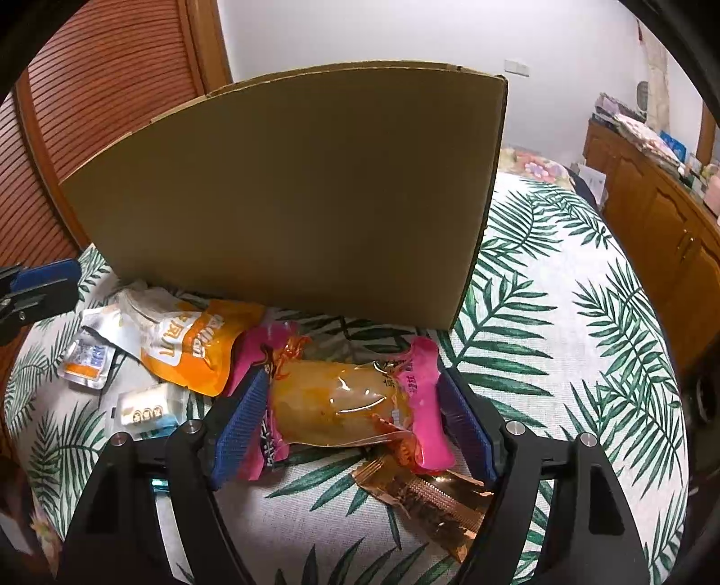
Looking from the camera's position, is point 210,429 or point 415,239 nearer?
point 210,429

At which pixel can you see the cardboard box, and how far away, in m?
(293, 198), 0.098 m

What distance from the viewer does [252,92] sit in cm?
6.5

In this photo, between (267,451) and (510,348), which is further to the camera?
(510,348)

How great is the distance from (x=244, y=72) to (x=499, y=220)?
220.7 cm

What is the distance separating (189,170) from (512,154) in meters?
1.21

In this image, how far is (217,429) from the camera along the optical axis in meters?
0.07

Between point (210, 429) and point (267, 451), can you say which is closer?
point (210, 429)

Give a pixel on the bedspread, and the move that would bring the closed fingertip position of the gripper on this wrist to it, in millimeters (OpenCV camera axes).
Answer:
(562, 359), offset (119, -2, -7)

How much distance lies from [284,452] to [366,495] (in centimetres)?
3.9

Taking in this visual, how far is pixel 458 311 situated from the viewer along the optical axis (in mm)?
129

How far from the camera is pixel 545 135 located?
1.32 m

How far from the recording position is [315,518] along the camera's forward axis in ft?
0.29

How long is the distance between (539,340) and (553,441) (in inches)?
3.33

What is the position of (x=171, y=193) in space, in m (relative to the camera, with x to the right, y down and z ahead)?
(-0.087, -0.050, 0.106)

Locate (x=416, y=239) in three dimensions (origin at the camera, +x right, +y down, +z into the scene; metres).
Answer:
(0.024, -0.022, 0.101)

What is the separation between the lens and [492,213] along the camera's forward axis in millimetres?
215

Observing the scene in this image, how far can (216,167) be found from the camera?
9.1cm

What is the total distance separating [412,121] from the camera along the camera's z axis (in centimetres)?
6.6
